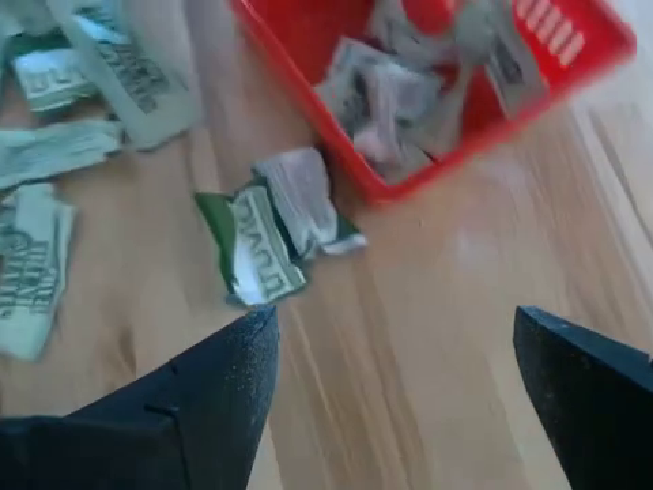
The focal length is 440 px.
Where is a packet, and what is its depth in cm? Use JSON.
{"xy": [46, 66], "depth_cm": 19.3}
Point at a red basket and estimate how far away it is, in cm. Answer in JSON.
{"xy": [297, 27], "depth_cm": 21.5}
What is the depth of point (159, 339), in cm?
17.1
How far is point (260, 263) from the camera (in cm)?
17.5
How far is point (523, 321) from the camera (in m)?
0.102
